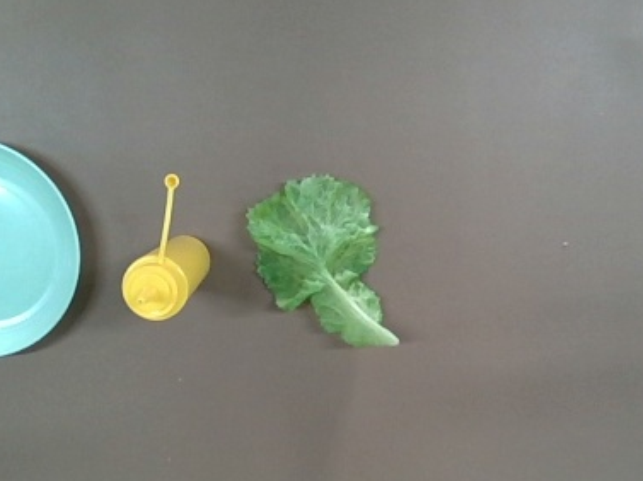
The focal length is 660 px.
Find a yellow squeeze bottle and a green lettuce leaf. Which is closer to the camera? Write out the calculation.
Yellow squeeze bottle: pixel (164, 277), depth ≈ 46.2 cm
Green lettuce leaf: pixel (311, 229), depth ≈ 58.9 cm
Comparison: 46.2 < 58.9
Closer: yellow squeeze bottle
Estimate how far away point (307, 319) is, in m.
0.623
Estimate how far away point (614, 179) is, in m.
0.595
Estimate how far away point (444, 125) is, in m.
0.588
